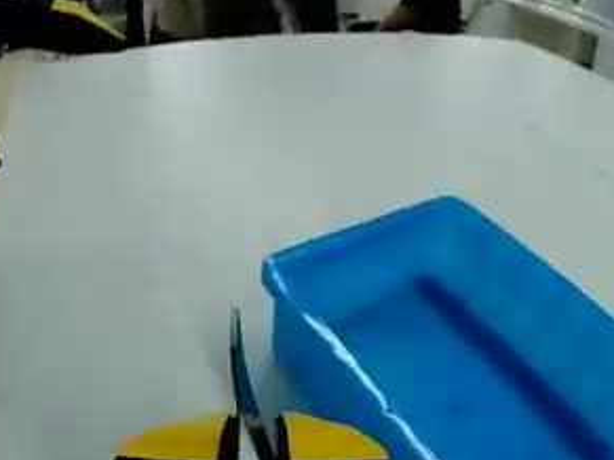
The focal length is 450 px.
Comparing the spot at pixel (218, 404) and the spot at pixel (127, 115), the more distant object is the spot at pixel (127, 115).
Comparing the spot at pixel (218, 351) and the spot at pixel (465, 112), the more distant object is the spot at pixel (465, 112).
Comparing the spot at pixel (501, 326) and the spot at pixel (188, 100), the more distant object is the spot at pixel (188, 100).
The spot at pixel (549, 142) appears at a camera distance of 46.5cm.
